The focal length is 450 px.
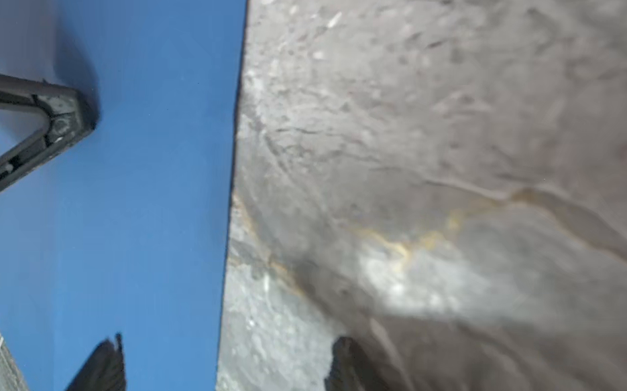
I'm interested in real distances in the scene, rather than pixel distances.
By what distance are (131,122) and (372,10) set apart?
9.3 cm

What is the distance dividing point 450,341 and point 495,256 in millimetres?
18

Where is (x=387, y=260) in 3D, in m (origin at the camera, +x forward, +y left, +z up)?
(0.095, -0.013, -0.011)

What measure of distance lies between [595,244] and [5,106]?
0.16 m

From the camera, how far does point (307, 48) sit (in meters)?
0.09

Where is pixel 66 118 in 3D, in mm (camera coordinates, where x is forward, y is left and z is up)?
(143, 87, 24)

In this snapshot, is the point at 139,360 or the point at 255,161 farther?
the point at 139,360

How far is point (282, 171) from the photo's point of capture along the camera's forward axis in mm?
106

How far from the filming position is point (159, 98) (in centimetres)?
12.9

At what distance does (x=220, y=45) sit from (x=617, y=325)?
90mm

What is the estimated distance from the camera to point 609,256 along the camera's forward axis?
0.243ft

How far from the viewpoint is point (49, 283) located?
0.21 metres

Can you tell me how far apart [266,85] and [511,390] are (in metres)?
0.07

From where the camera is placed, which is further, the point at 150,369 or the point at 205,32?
the point at 150,369

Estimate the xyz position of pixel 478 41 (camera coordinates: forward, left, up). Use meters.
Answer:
(0.076, -0.026, 0.024)

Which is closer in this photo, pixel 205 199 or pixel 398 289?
pixel 398 289

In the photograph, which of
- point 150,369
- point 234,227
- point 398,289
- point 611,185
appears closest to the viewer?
point 611,185

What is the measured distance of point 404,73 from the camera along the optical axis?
0.276 feet

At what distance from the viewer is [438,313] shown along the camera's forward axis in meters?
0.09

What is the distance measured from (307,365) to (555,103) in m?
0.07

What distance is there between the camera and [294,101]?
0.10 m

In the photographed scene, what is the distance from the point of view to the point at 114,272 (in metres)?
0.17

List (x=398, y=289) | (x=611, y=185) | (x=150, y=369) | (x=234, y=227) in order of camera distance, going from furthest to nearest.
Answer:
1. (x=150, y=369)
2. (x=234, y=227)
3. (x=398, y=289)
4. (x=611, y=185)
